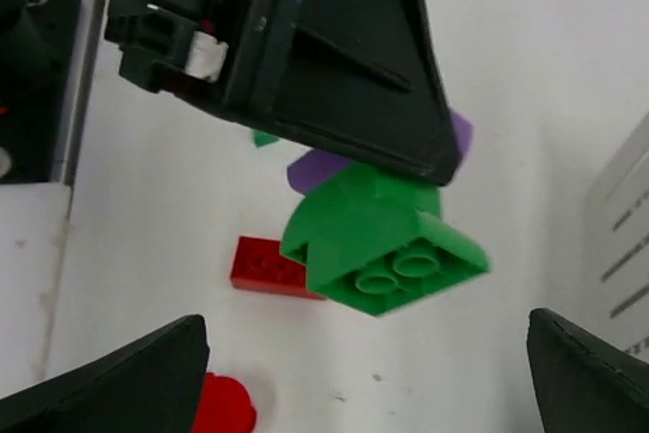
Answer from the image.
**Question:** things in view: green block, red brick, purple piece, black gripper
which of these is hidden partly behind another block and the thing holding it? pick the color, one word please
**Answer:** purple

**Question:** Can you estimate how wide the green lego at (384, 250) actually is? (in centimetres) Roughly is fine.
**Answer:** 5

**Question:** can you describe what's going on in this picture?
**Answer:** a black gripper-like tool is holding up a green toy block with a purple piece behind it, above a white surface. a red brick, a rounded red object and a small green piece are lying around below. two dark fingers poke in from the bottom corners.

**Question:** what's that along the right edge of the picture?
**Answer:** a white wall with slots

